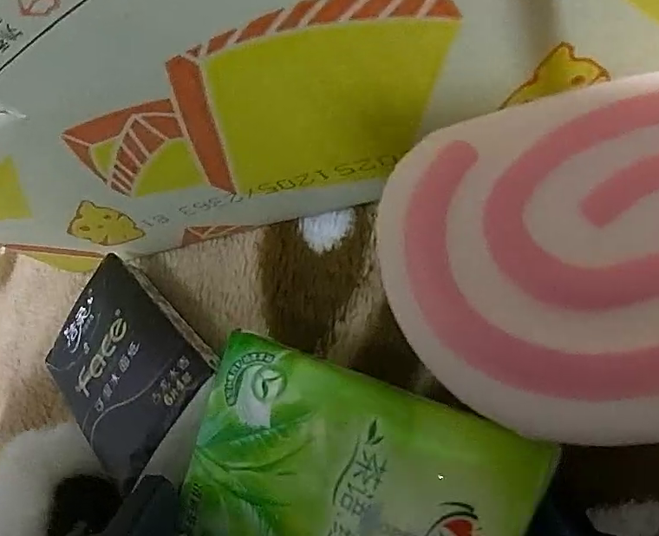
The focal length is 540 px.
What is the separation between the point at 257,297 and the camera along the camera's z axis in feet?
0.46

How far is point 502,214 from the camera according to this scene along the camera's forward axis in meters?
0.06

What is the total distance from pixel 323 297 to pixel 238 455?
0.05 metres

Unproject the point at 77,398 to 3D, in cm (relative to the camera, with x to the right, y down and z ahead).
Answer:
(-7.3, 3.5, 13.8)

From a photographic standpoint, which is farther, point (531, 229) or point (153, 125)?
point (153, 125)

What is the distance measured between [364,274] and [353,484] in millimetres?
54

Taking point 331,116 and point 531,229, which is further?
point 331,116

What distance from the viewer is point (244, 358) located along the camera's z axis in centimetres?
10.5

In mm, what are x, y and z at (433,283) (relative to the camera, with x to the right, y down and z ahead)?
(13, 2, 67)

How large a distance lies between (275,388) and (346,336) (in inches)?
1.28

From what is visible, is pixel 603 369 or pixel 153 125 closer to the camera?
pixel 603 369

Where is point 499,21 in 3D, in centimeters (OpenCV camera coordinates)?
(2.4, -3.6, 6.8)

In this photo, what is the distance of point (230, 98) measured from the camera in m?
0.09

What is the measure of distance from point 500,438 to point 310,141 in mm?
64

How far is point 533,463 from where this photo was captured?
83mm

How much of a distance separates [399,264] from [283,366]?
40 mm

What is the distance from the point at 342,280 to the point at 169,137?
2.21 inches

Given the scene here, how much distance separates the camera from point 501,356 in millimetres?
60

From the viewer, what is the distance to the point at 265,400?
10.1 cm

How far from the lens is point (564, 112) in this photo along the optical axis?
6.4cm

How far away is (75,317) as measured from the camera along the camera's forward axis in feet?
0.49
